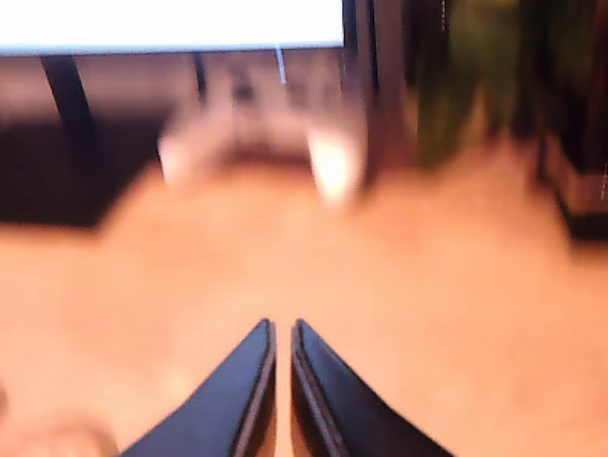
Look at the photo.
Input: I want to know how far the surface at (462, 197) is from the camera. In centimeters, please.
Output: Maybe 45.7 centimetres.
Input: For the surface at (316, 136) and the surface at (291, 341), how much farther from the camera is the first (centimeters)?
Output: The surface at (316, 136) is farther by 34.6 centimetres.
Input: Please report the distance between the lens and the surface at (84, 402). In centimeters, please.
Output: The camera is 34.6 centimetres from the surface at (84, 402).
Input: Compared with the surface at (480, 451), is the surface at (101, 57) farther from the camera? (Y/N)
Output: Y.
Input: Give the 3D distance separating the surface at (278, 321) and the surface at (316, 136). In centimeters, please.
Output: Looks like 14.4 centimetres.
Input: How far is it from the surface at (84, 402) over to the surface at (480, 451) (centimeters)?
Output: Best guess: 18.8 centimetres.
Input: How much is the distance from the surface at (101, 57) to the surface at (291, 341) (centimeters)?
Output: My estimate is 35.9 centimetres.
